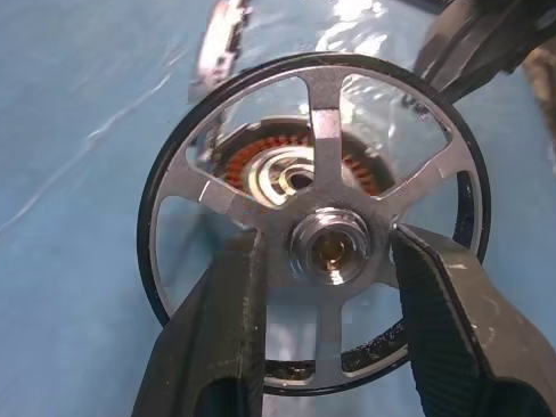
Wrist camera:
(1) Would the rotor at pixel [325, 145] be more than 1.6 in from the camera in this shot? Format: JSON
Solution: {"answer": true}
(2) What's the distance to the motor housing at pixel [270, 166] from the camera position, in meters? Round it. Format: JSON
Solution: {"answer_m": 0.18}
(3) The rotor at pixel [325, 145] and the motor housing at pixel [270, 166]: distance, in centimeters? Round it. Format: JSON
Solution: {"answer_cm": 8}
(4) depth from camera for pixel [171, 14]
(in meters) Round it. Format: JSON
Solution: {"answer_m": 0.39}
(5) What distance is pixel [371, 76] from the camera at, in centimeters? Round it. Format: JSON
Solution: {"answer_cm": 10}
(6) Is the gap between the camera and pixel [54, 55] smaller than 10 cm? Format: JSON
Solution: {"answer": false}
